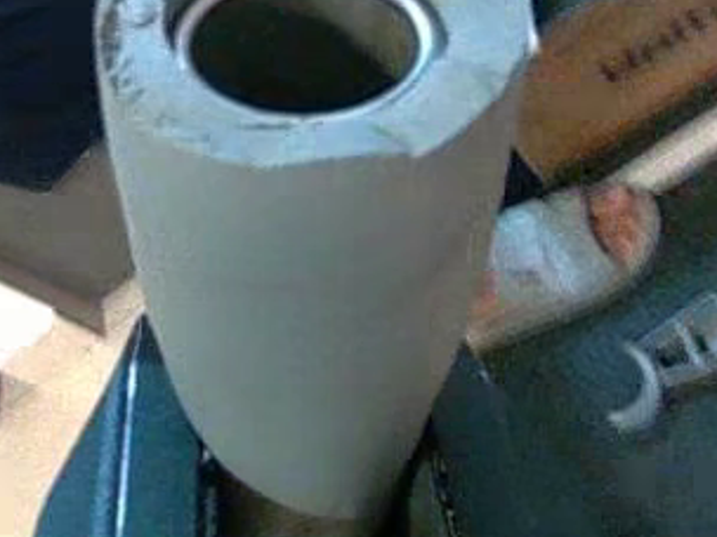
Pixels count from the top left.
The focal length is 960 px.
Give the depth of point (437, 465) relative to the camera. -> roughly 7.8 cm
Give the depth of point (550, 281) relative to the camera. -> roughly 94.3 cm
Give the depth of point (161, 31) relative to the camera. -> roughly 6.1 cm
